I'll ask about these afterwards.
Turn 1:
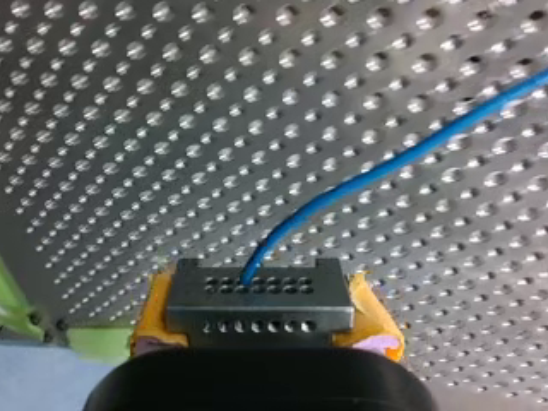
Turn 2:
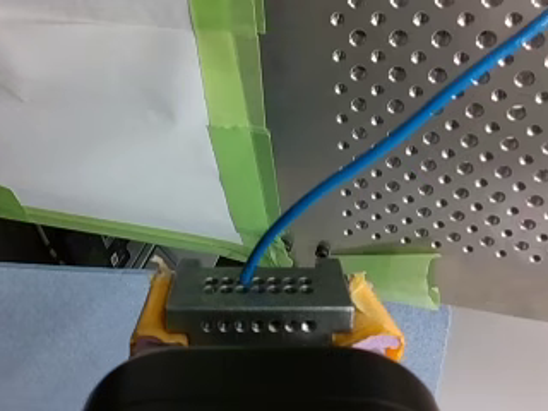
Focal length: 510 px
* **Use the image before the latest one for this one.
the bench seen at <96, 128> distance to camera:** 305 millimetres
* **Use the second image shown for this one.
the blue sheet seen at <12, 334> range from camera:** 543 millimetres
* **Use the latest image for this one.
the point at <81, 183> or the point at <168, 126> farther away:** the point at <81, 183>
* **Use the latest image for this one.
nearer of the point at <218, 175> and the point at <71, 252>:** the point at <218, 175>
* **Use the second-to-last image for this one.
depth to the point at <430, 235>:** 297 millimetres
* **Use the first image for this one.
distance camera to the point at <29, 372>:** 527 millimetres
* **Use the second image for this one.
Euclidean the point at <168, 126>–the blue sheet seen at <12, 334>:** 340 millimetres
